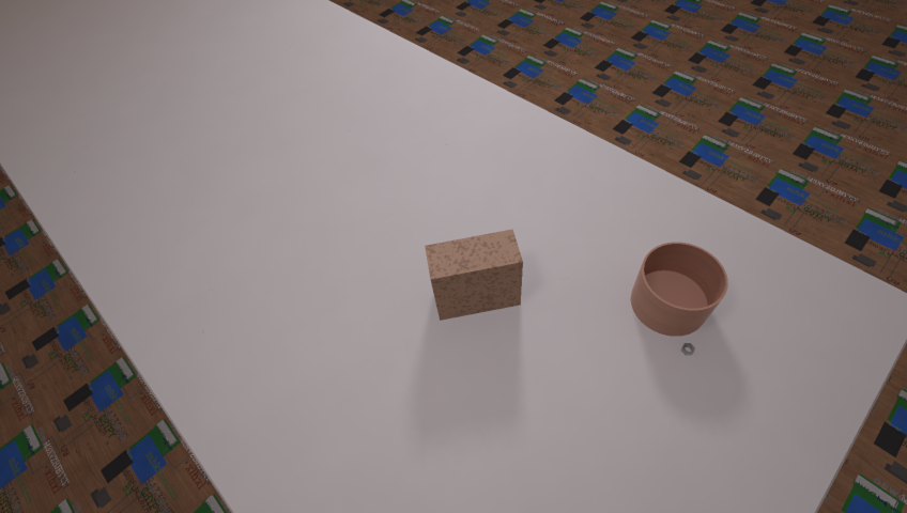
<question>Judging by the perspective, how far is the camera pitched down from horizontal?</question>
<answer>Around 55 deg</answer>
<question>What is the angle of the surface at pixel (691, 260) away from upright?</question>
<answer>Around 1 deg</answer>
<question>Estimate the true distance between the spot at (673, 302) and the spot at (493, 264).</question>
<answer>Around 17.8cm</answer>
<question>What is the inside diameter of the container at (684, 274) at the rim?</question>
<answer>Around 6.6cm</answer>
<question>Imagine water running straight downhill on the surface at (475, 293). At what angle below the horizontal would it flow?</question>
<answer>Around 90 deg</answer>
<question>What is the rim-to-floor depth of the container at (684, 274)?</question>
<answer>Around 4.3cm</answer>
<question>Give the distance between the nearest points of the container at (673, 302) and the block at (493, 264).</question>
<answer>Around 10.3cm</answer>
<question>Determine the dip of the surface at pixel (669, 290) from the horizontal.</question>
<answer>Around 0 deg</answer>
